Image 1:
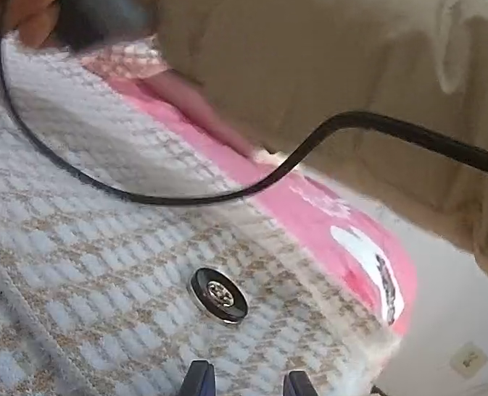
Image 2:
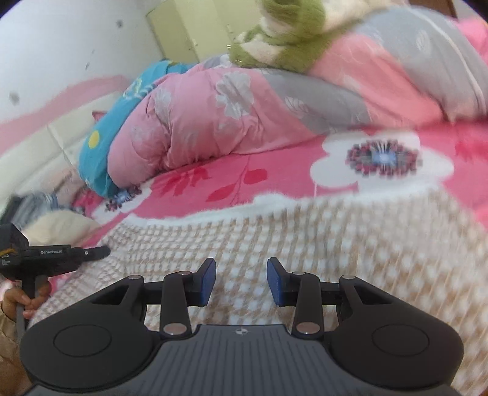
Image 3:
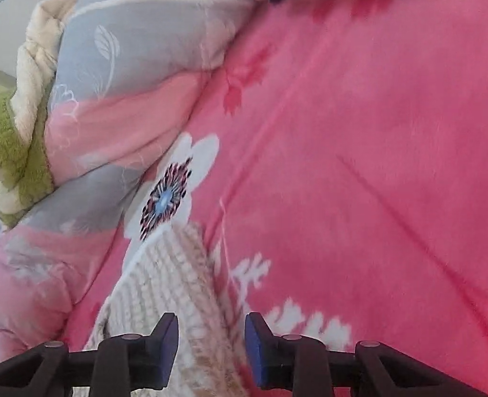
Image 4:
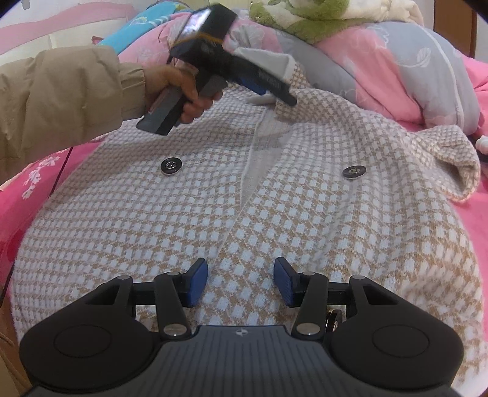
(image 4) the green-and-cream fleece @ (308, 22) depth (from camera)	35.6 cm
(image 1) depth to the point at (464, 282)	146.8 cm
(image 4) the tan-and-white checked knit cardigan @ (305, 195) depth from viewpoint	20.0 cm
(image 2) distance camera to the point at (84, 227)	43.6 cm
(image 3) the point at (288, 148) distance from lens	29.1 cm
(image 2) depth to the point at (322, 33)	29.2 cm
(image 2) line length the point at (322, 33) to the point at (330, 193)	28.3 cm
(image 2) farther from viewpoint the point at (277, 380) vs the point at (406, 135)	the point at (406, 135)
